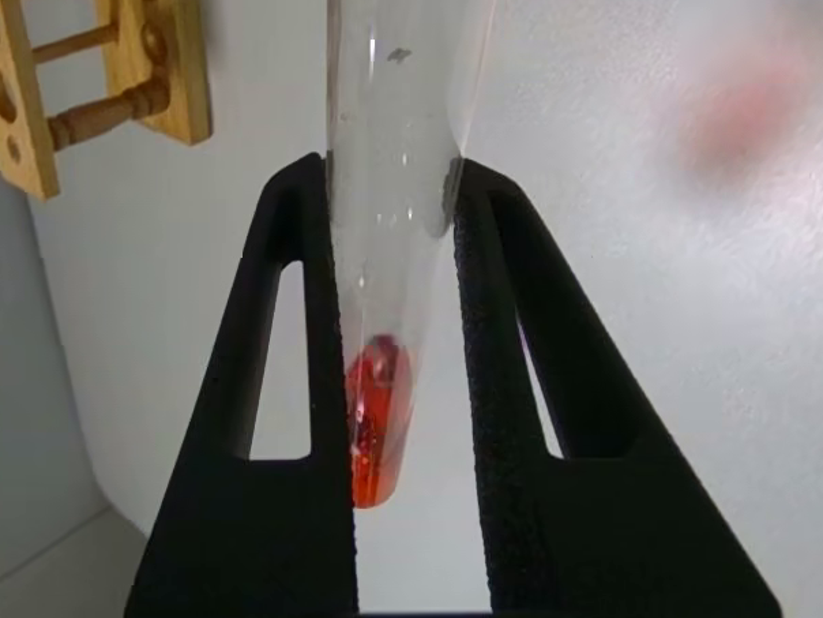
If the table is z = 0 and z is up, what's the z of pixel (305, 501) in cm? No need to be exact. 18 cm
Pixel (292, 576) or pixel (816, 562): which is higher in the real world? Pixel (292, 576)
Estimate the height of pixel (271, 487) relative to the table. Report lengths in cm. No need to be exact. 18 cm
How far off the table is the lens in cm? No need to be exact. 22 cm
